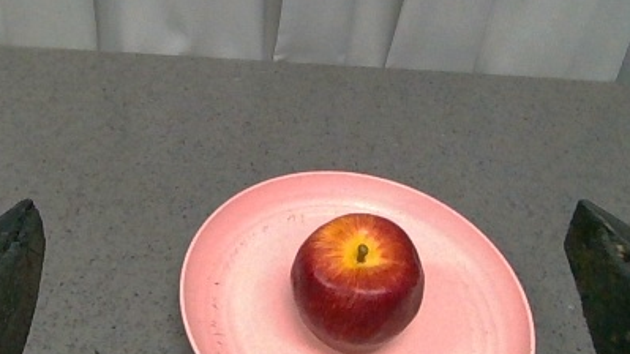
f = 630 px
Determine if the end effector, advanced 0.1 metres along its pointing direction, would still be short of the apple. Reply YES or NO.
YES

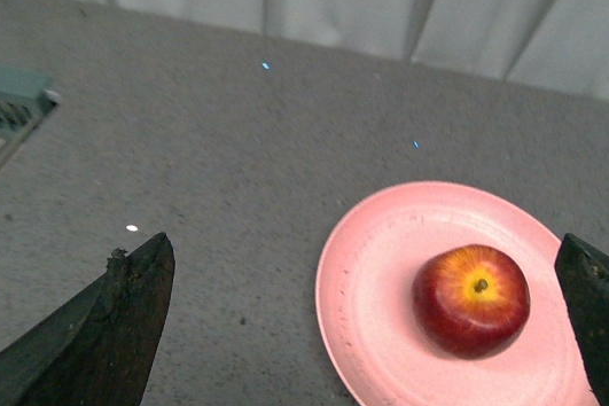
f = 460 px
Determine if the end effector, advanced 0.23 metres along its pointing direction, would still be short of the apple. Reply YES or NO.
NO

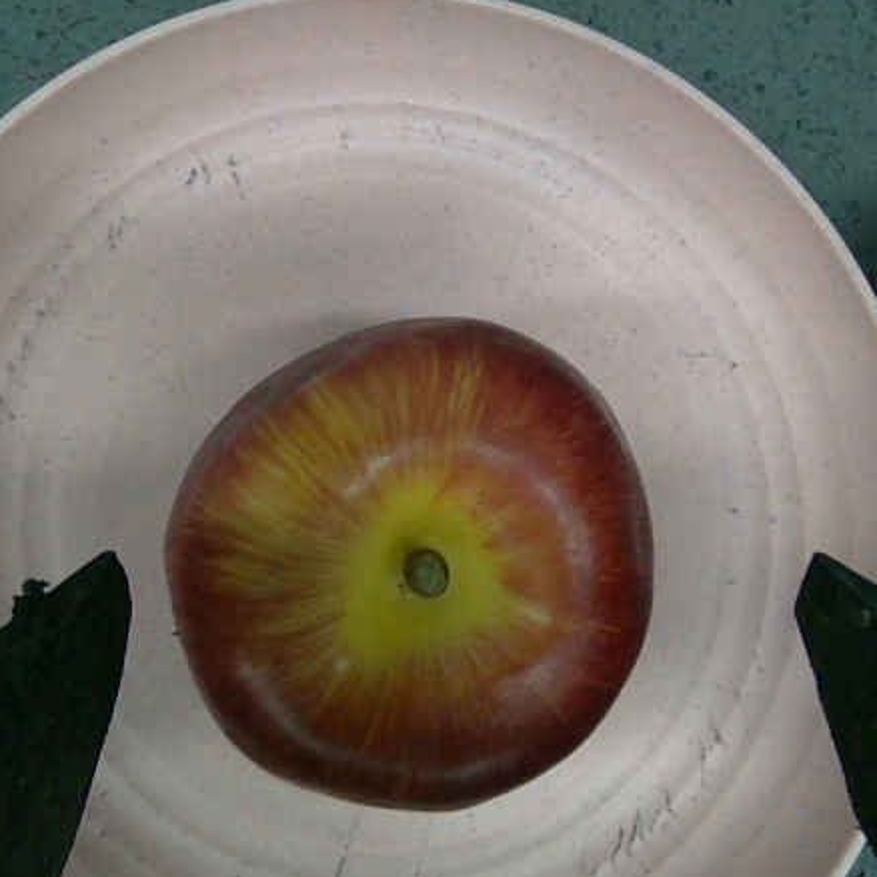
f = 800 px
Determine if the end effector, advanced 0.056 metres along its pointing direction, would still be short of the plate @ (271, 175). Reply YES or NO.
YES

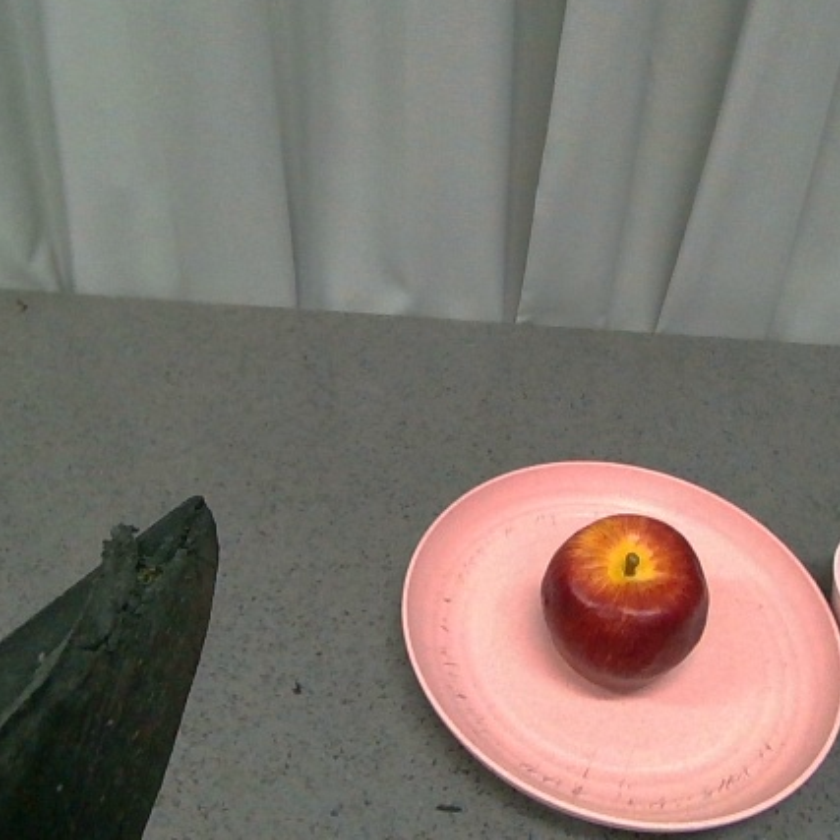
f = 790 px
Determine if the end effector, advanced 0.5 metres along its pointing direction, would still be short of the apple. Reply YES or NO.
NO

